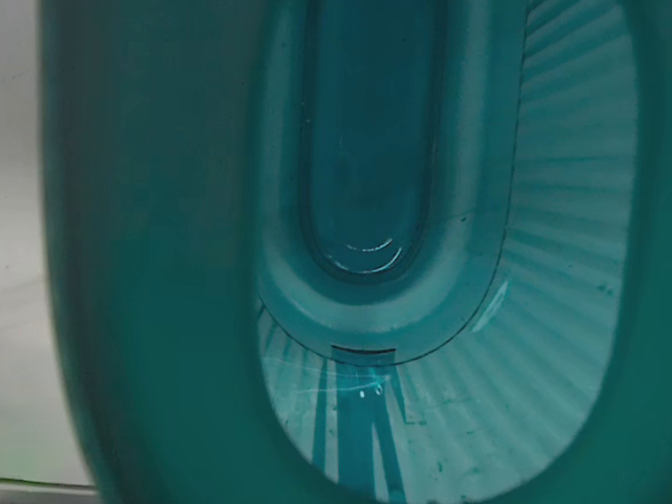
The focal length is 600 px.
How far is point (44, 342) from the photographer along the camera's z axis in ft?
0.80

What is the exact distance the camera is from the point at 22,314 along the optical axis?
241mm

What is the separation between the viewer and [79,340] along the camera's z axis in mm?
66

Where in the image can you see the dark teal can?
[141,192]

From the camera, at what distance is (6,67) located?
0.23 metres

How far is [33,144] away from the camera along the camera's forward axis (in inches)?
9.13

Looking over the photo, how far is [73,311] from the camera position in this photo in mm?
65

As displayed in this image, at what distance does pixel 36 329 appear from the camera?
0.24 metres

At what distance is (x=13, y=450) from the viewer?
0.818ft
